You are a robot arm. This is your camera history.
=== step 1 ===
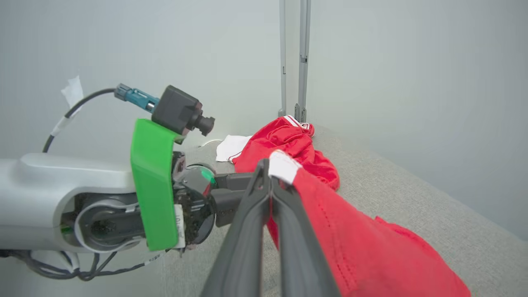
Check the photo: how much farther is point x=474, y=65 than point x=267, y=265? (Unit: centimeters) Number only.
18.4

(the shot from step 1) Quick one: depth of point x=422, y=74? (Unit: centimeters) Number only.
51.8

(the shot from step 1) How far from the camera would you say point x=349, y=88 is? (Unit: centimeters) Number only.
73.7

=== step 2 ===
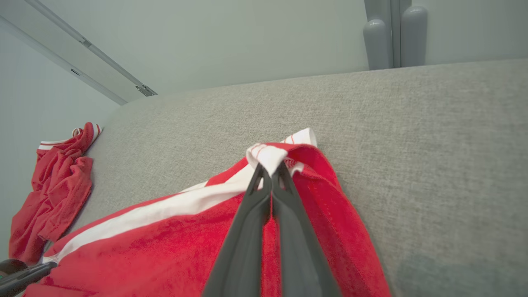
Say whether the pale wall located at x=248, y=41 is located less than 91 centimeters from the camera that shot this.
yes

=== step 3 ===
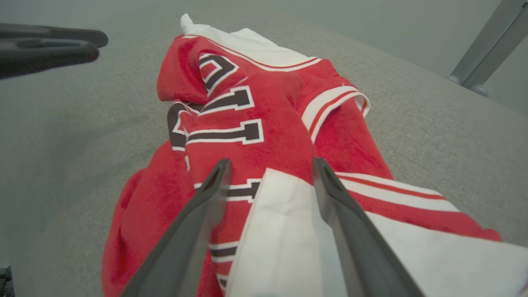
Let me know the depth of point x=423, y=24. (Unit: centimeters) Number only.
41.2

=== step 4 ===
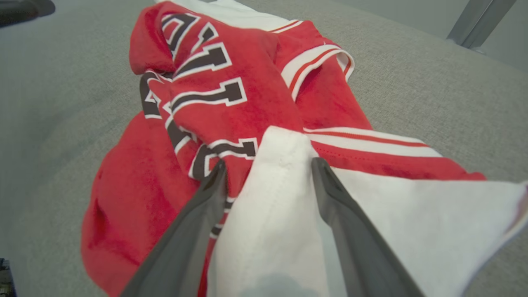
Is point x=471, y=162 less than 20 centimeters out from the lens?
yes

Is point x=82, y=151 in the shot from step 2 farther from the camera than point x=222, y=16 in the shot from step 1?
no

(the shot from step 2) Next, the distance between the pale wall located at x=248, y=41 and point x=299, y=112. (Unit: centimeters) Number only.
38.3

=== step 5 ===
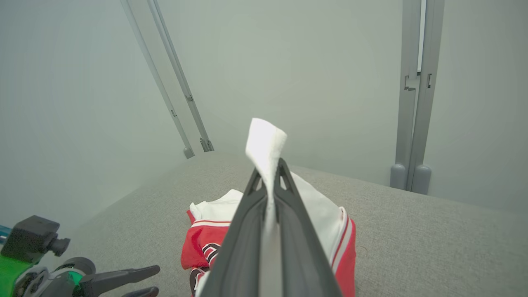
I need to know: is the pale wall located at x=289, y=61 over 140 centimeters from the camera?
no

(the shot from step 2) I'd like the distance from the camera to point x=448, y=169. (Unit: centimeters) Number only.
8.6

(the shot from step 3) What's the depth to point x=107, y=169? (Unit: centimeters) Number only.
15.3

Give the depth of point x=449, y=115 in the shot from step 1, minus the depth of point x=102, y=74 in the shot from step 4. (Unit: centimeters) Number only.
28.8

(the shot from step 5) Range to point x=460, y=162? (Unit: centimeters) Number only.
47.3

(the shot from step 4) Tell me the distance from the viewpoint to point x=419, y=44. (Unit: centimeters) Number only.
18.8

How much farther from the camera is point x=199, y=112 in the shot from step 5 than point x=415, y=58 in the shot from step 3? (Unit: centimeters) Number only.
55.1

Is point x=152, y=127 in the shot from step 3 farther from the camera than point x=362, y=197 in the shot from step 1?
no

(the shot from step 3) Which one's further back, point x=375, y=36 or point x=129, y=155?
point x=375, y=36

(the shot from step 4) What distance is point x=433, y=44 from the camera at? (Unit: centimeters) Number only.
18.8

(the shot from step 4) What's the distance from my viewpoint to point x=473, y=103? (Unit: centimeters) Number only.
14.1

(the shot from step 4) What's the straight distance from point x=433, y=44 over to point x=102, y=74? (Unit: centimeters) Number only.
32.7

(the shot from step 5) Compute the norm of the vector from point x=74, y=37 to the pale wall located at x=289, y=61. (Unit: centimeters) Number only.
72.5

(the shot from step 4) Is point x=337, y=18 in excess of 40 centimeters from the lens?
no

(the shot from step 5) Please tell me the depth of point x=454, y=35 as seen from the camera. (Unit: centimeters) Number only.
37.8

